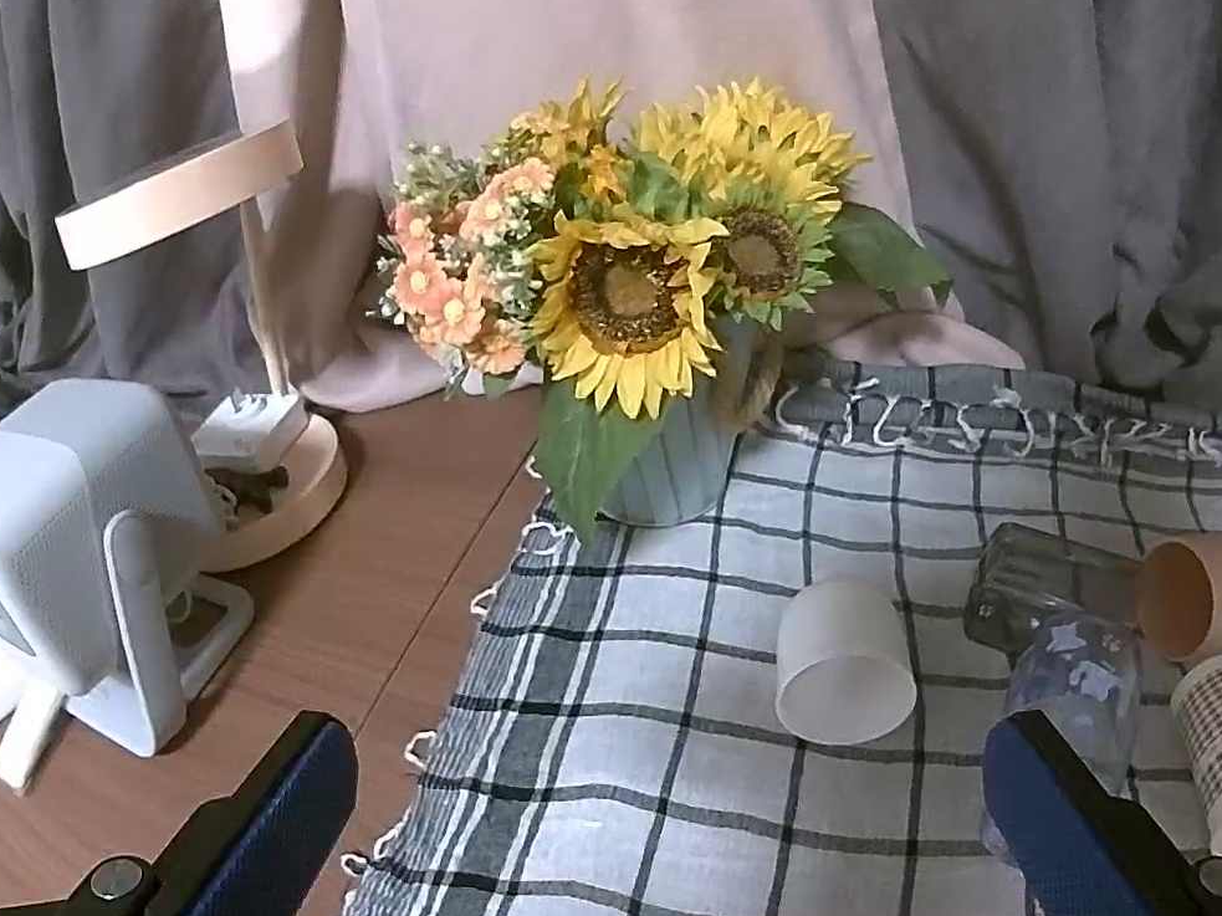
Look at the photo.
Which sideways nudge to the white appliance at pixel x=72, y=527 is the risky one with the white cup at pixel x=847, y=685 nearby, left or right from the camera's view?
right
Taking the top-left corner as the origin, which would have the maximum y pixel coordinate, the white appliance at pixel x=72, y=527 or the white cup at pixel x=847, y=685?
the white cup
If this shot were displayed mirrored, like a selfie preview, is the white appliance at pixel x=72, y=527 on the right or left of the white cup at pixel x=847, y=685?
right
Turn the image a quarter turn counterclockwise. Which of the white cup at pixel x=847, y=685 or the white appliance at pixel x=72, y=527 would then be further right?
the white cup
